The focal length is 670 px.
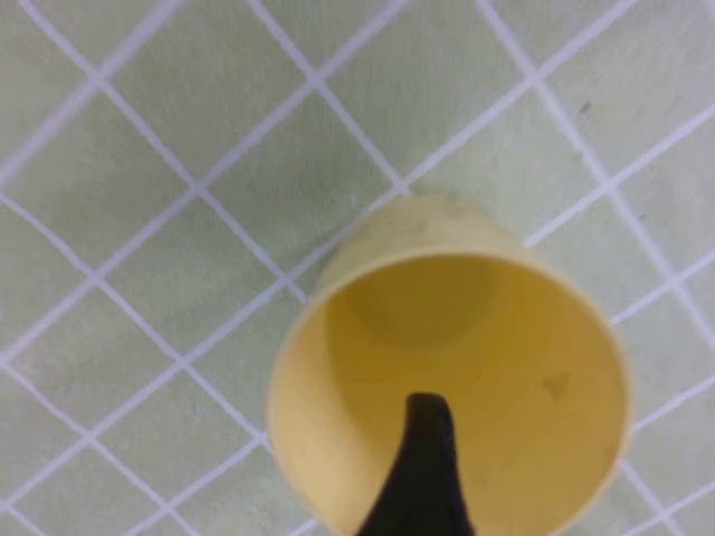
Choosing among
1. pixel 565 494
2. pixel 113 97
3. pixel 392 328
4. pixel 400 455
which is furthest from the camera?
pixel 392 328

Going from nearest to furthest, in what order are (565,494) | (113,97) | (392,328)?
(565,494)
(113,97)
(392,328)

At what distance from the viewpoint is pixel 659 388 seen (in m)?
0.238

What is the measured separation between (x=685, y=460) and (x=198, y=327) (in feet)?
0.599

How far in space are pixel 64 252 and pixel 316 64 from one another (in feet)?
0.348

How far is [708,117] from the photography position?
8.05 inches

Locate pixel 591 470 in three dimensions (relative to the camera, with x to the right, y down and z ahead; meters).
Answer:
(0.055, 0.044, 0.156)

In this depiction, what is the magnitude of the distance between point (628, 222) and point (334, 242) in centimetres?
9.5

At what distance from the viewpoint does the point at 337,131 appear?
211 mm

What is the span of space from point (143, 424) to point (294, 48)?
0.146 meters

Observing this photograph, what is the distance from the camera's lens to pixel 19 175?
220mm

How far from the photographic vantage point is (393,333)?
23.3 cm

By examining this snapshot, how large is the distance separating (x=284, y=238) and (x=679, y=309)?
134 millimetres

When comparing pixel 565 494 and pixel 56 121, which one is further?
pixel 56 121

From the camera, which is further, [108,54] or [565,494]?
[108,54]

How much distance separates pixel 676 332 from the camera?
0.230 meters

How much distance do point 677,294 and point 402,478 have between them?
0.175m

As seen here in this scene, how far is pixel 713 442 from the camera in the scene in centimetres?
24.5

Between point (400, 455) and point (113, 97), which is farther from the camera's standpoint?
point (113, 97)

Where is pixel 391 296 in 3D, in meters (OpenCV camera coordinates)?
(0.013, 0.006, 0.229)

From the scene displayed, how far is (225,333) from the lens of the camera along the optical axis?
238 millimetres

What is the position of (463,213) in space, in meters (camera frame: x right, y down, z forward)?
(0.030, -0.018, 0.186)

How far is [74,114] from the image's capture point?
0.696 ft
